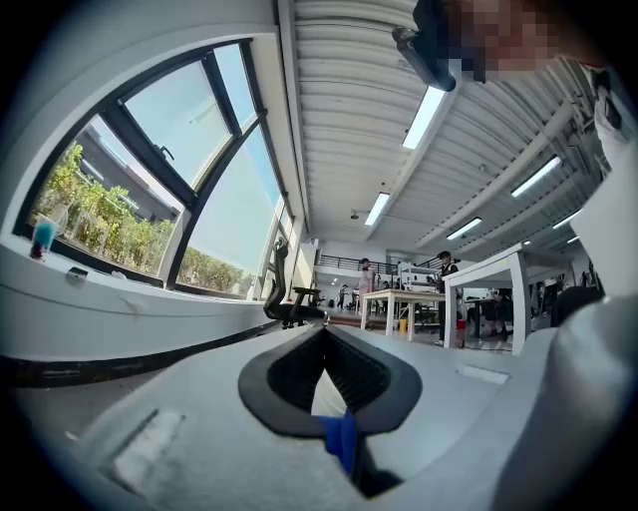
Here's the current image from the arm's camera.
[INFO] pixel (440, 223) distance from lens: 3.46m
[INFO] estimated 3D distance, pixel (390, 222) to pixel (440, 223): 1.41m
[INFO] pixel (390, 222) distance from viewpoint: 3.90m
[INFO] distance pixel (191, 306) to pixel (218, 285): 0.77m
